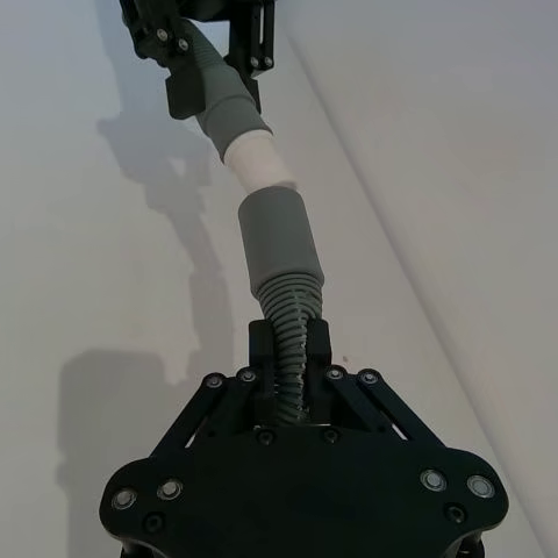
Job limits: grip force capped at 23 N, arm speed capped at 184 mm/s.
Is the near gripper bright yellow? No, the near gripper is black.
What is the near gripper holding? A grey ribbed hose with a smooth end
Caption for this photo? Two robot grippers with ribbed hose pieces
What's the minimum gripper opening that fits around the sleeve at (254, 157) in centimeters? 2.0
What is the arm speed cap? The arm speed is capped at 184 mm/s.
